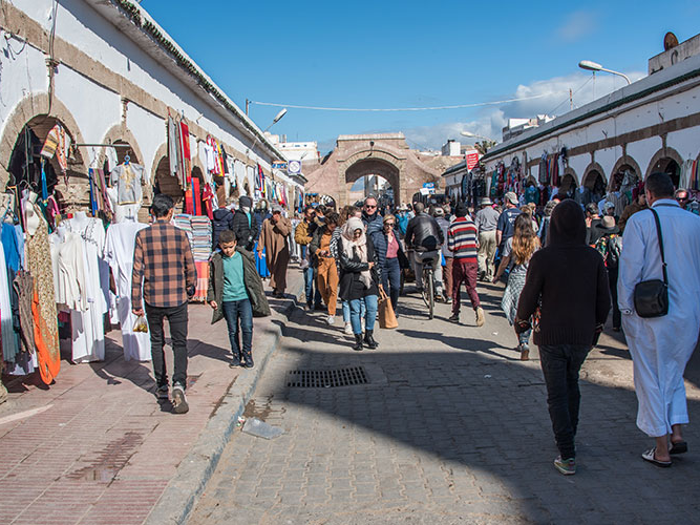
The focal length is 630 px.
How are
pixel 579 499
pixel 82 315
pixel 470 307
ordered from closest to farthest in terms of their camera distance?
pixel 579 499 < pixel 82 315 < pixel 470 307

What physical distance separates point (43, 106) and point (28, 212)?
1.38 meters

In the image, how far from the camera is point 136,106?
1004 centimetres

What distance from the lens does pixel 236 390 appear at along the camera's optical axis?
236 inches

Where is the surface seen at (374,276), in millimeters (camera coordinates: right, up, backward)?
(308, -180, -8002)

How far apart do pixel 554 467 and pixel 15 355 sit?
477 centimetres

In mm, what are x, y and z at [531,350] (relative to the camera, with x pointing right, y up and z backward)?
(2253, -1088, -7745)

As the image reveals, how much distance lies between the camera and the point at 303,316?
35.9 ft

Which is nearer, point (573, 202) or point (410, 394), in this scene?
point (573, 202)

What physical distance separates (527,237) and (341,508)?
169 inches

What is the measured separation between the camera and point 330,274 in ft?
32.1

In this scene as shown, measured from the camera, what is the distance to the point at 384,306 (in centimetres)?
875

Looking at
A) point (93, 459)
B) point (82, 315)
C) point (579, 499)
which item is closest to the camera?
point (579, 499)

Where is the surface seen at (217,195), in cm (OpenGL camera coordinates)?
(-313, 158, -1508)

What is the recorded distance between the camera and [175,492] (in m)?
3.79

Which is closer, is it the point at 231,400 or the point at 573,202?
the point at 573,202

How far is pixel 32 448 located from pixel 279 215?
7.72 metres

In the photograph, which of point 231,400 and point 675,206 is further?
point 231,400

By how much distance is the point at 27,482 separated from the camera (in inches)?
157

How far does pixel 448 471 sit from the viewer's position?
421cm

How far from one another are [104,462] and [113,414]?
111 centimetres

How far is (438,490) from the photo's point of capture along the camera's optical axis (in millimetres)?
3916

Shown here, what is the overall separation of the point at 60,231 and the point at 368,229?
3803 mm
